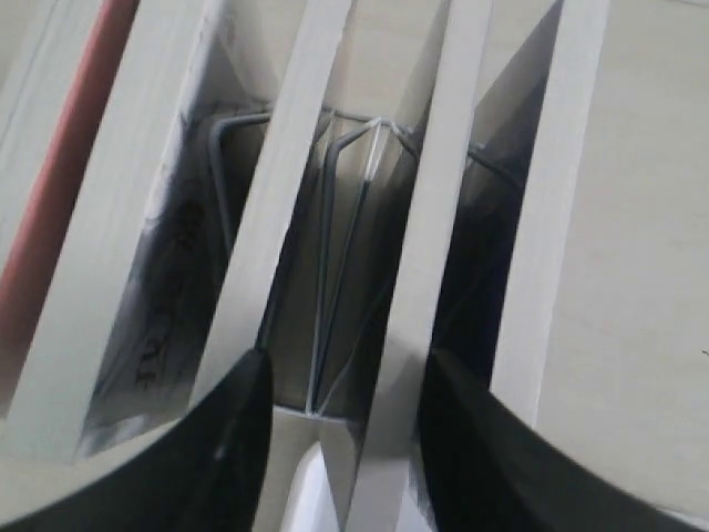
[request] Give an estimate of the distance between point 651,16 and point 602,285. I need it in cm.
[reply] ~19.0 centimeters
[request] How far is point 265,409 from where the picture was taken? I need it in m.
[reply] ~0.105 meters
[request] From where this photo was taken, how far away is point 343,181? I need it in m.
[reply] ~0.351 meters
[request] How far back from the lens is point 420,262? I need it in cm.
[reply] ~12.8 centimeters
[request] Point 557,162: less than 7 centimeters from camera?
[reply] no
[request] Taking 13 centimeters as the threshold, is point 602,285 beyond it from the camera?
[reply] yes
